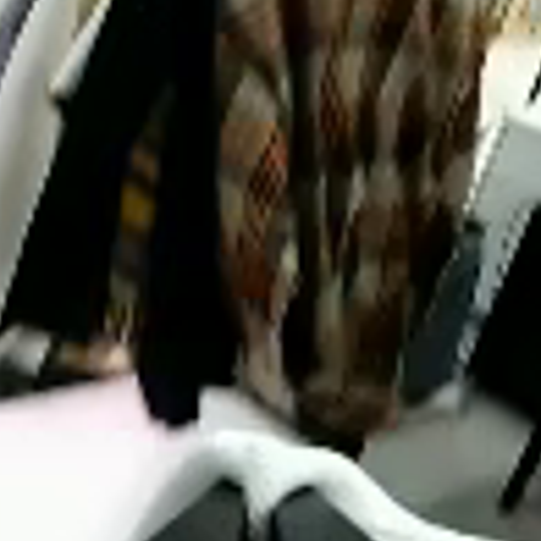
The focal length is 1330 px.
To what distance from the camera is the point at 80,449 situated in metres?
1.192

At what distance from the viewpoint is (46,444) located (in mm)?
1185

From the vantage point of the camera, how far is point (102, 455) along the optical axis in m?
1.191

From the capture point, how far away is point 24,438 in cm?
118.3
